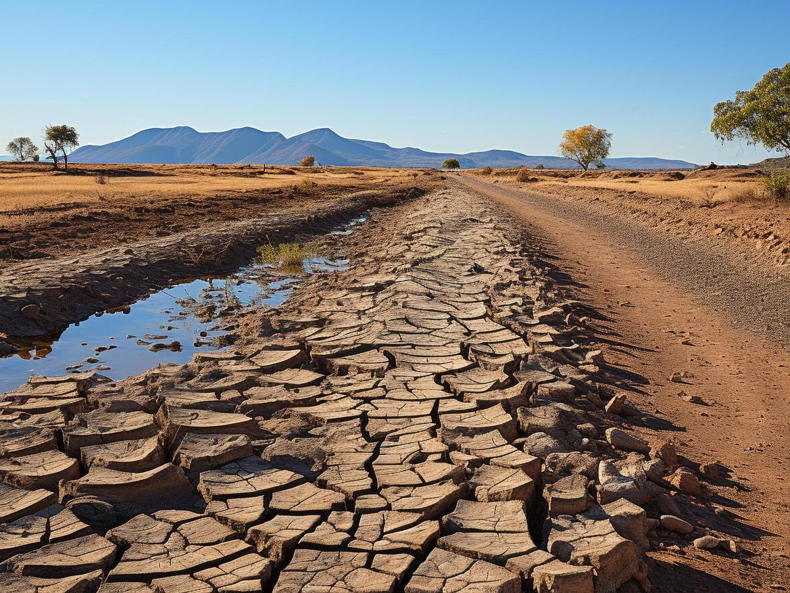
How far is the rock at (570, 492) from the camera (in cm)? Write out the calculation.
Endpoints: (543, 497), (588, 483)
Physical size: about 25.5 cm
Size in the image = sqrt((588 - 543)^2 + (497 - 483)^2) = 47 px
Focal length: about 670 px
Distance from the camera = focal length * physical size / size in the image = 670 * 25.5 / 47 = 363.5 cm
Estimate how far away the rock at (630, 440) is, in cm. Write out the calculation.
Endpoints: (604, 433), (650, 450)
Physical size: about 33.1 cm
Size in the image = sqrt((650 - 604)^2 + (450 - 433)^2) = 49 px
Distance from the camera = focal length * physical size / size in the image = 670 * 33.1 / 49 = 452.6 cm
